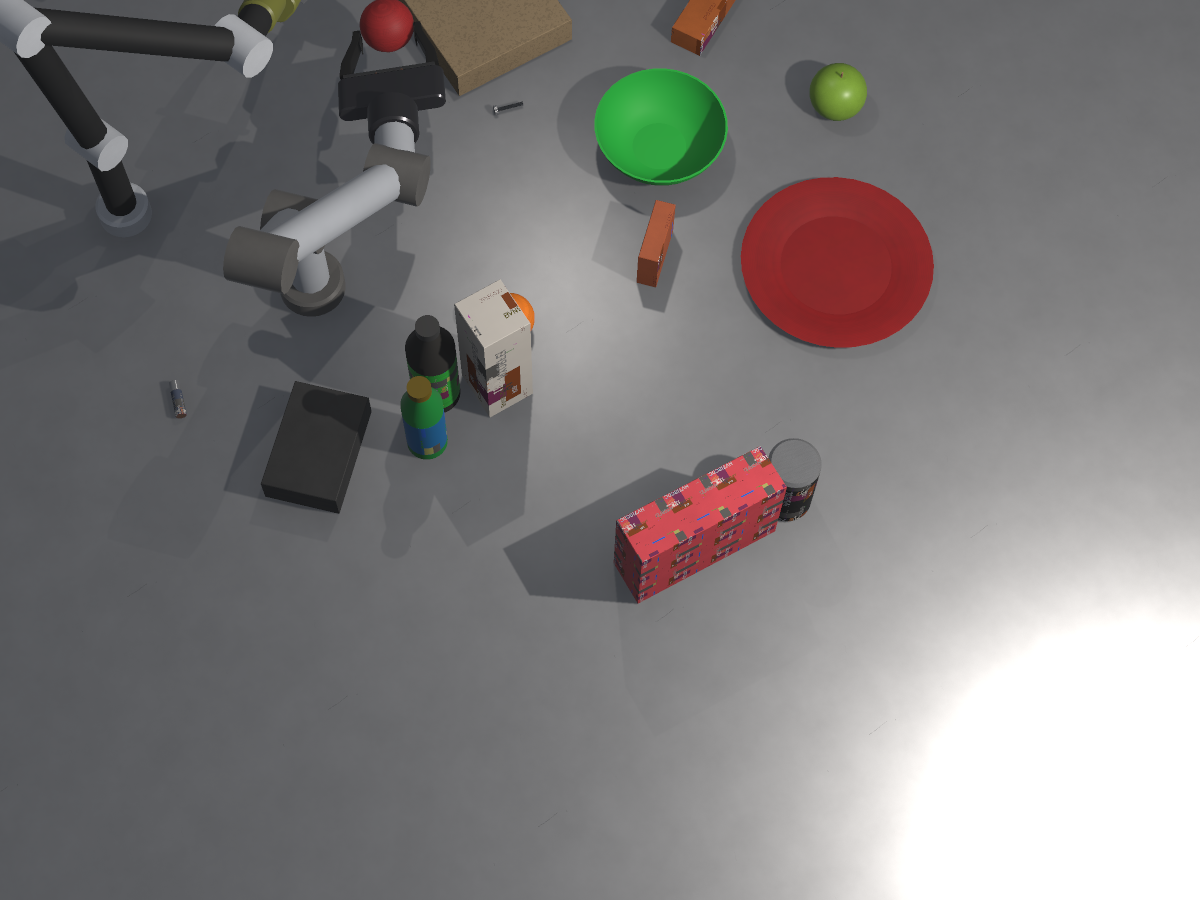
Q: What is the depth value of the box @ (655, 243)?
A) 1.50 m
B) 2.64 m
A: B
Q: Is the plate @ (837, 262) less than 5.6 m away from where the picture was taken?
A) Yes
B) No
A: A
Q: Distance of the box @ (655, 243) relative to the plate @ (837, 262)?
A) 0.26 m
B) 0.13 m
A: A
